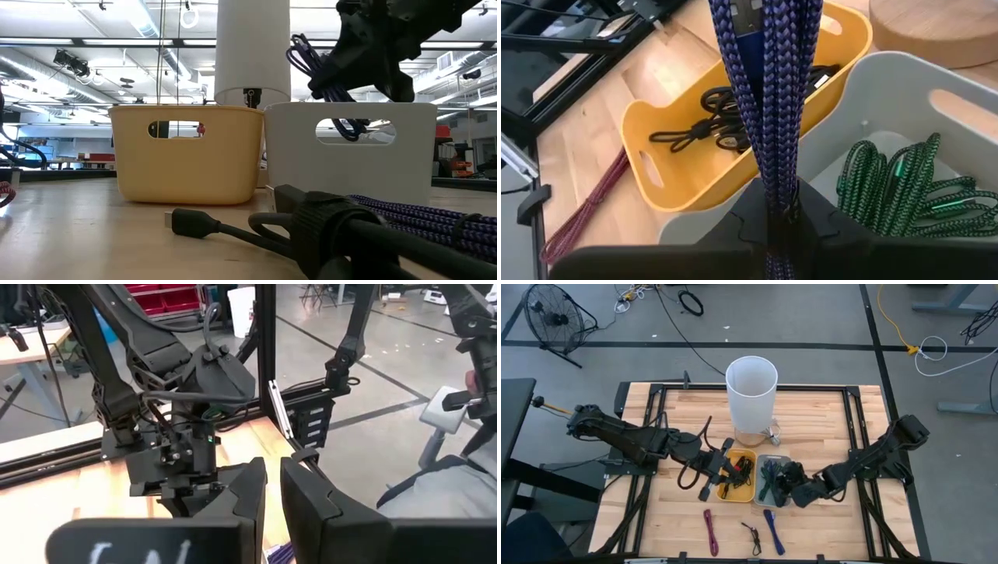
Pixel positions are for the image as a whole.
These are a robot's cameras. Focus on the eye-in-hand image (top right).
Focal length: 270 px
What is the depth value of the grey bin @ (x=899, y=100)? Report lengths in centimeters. Roughly 17.9 centimeters from the viewpoint.
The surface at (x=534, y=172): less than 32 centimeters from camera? No
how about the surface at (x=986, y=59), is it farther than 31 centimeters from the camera No
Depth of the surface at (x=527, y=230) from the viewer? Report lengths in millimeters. Depth: 360 millimeters.
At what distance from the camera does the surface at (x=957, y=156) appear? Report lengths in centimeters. Somewhere near 16.8 centimeters.
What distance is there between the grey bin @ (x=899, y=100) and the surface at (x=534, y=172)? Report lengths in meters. I'd say 0.510 meters.
